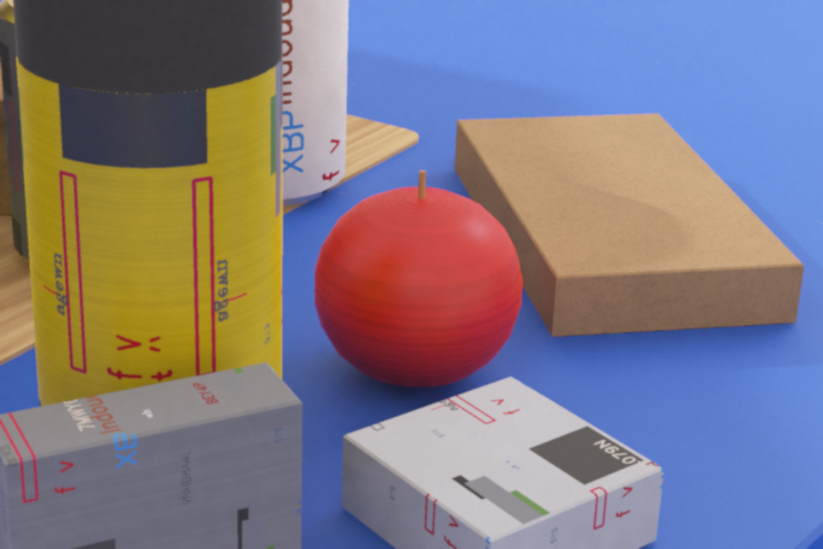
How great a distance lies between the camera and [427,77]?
0.954 m

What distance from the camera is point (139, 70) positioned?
1.480 ft

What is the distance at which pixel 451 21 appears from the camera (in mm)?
1059

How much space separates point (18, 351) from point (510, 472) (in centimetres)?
21.5

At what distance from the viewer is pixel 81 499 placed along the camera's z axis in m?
0.446

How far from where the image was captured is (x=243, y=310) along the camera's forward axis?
49.5 cm

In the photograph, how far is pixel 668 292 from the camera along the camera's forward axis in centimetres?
66.4

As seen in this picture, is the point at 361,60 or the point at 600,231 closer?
the point at 600,231

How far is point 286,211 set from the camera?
0.768 m

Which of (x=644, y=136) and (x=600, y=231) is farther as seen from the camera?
(x=644, y=136)

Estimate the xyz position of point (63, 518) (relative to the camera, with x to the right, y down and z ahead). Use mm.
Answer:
(-92, 65, 446)

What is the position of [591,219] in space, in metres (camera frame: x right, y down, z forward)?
(0.075, -0.023, 0.705)

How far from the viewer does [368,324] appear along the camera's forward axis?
58.8 cm

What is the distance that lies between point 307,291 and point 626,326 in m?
0.131

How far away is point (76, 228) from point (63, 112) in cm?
3.4

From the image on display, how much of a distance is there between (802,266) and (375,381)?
180 mm

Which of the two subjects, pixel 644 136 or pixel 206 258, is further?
pixel 644 136
